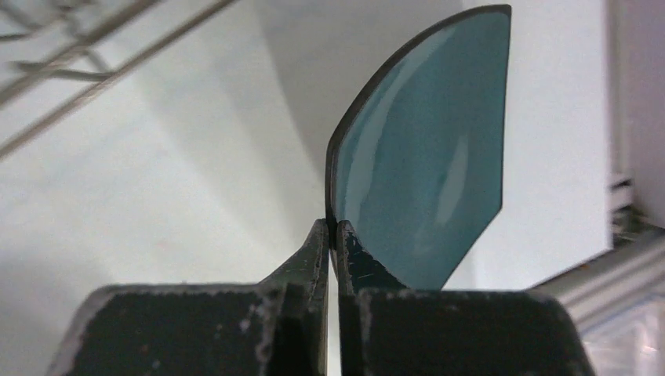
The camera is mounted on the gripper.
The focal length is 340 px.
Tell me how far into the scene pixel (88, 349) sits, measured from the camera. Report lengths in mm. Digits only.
31

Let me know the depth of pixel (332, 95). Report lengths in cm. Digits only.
23.6

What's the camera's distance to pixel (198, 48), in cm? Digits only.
20.6

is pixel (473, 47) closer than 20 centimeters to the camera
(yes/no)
No.

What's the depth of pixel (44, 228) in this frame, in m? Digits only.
0.207

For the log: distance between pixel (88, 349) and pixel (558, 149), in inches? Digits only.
14.0

